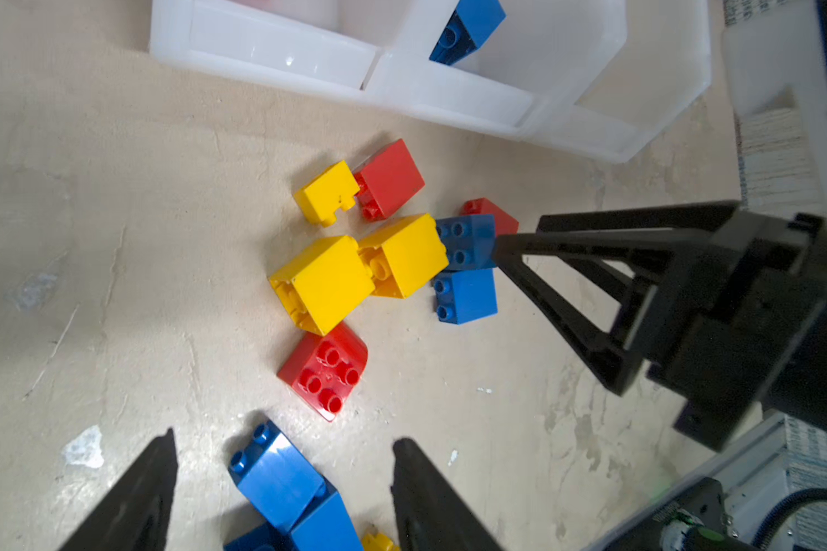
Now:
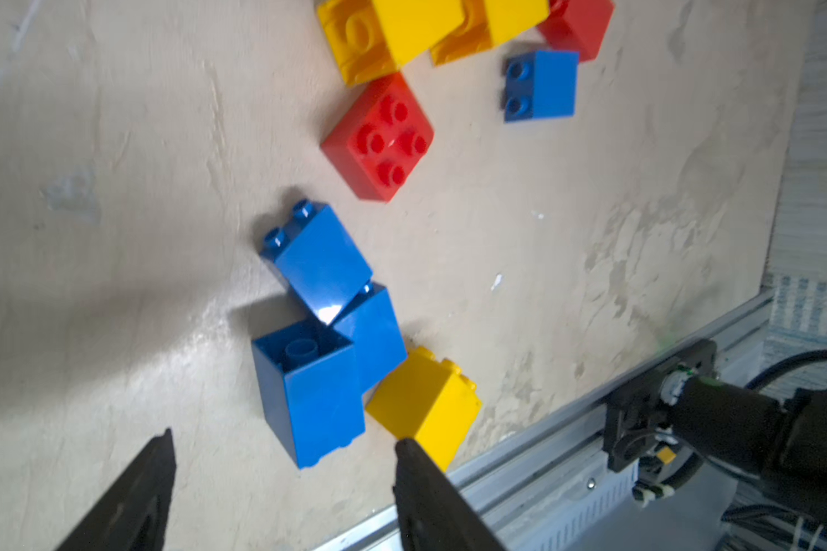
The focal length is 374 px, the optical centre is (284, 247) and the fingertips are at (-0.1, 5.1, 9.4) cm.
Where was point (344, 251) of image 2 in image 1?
[296, 468]
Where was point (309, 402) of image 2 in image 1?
out of view
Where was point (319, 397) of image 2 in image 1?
out of view
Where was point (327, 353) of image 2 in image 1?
out of view
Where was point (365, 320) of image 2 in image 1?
[320, 522]
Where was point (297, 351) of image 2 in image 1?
out of view
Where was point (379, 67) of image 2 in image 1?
[312, 328]
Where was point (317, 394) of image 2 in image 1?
out of view
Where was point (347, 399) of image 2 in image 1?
out of view
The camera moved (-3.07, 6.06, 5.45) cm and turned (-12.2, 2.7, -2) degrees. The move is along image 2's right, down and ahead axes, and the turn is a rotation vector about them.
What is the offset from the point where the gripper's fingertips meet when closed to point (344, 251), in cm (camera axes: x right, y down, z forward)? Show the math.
In image 1: (296, 468)
Lens distortion: small, but non-square pixels can throw off triangulation
Depth ~ 15.4 cm
Right of the camera = (x - centre x) * depth / focal length = (344 - 284) * 15.4 / 374 = 2.5 cm
Down from the camera = (y - centre y) * depth / focal length = (251 - 247) * 15.4 / 374 = 0.2 cm
Offset = (right, down, depth) - fingertips = (2.5, 0.2, 15.4) - (-0.1, 5.1, 9.4) = (2.6, -4.9, 6.0) cm
Is that point where the fingertips would close? no
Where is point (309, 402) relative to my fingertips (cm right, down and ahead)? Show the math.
In image 1: out of view, so can't triangulate
Depth ~ 13.7 cm
Right of the camera ~ 0.9 cm
Down from the camera ~ 5.3 cm
Offset = (right, down, depth) - fingertips = (0.9, 5.3, 13.7) - (-0.1, 5.1, 9.4) = (1.0, 0.2, 4.3) cm
Is that point where the fingertips would close? no
